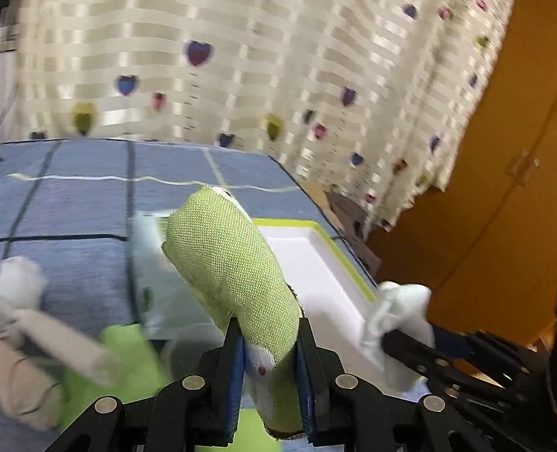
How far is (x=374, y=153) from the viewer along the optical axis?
0.940 metres

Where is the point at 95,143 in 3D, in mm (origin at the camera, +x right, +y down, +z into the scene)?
(-358, -174, 477)

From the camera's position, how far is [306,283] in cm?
37.8

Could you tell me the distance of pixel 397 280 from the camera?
110.7 cm

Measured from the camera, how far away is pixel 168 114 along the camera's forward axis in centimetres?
61.9

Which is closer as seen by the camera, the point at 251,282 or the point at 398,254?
the point at 251,282

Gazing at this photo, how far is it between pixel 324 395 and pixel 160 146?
58.8 cm

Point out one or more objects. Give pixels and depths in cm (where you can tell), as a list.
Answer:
- blue checked table (56, 183): 34.9 cm
- beige sock (17, 383)
- white sock (402, 309): 17.5 cm

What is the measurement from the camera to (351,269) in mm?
388

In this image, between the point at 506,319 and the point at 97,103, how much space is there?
4.205ft

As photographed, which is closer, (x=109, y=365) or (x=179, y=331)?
(x=109, y=365)

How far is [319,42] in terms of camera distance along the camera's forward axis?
0.598 metres

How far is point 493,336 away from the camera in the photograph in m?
0.167

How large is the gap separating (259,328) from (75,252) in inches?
11.13

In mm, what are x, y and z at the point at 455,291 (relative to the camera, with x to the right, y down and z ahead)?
(647, 220, 895)

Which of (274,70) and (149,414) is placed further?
(274,70)

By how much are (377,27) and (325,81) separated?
0.262 metres

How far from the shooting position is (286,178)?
2.016 feet
